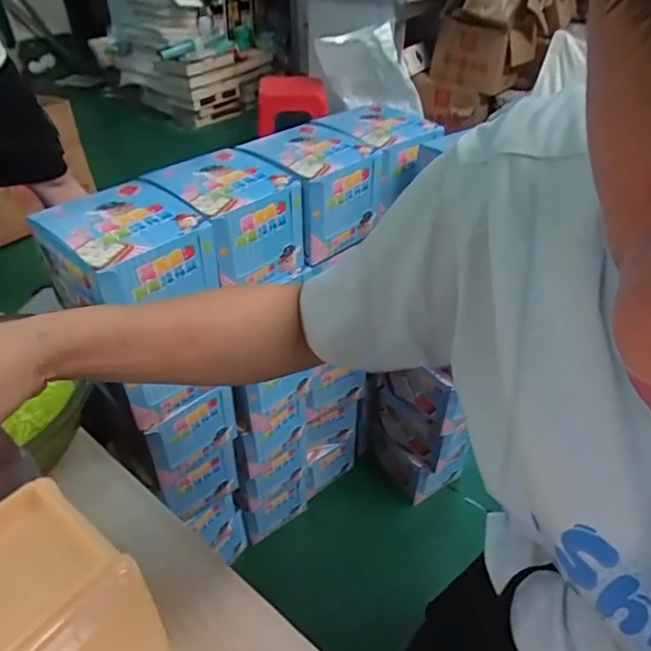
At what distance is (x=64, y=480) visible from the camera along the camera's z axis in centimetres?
49.7

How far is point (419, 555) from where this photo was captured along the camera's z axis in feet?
3.556

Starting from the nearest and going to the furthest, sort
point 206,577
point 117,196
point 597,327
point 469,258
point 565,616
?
point 597,327 < point 469,258 < point 565,616 < point 206,577 < point 117,196

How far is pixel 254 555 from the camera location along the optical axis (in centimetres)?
109.1

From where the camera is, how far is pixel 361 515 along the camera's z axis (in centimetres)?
117.1

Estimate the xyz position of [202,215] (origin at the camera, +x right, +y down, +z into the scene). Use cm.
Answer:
(-14.6, -13.1, 61.2)

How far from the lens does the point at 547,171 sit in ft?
0.768

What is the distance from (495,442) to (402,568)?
2.813 feet

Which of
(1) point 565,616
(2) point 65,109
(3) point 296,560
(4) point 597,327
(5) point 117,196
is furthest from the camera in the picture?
(2) point 65,109

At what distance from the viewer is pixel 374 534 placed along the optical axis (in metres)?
1.132

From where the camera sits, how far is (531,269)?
248 millimetres

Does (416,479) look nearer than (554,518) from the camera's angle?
No

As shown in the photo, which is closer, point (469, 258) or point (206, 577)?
point (469, 258)

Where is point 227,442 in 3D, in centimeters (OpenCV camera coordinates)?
(-15.8, 18.8, 83.1)

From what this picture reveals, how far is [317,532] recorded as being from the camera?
113.8 centimetres

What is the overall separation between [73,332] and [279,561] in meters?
0.916

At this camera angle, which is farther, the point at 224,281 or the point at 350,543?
the point at 350,543

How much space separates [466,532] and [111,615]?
100.0 centimetres

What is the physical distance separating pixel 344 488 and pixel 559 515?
978mm

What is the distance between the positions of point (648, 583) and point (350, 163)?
62.4 centimetres

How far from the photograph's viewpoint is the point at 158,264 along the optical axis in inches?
22.57

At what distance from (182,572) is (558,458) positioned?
12.62 inches

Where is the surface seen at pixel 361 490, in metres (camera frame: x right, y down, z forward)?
(0.086, 0.390, 1.220)
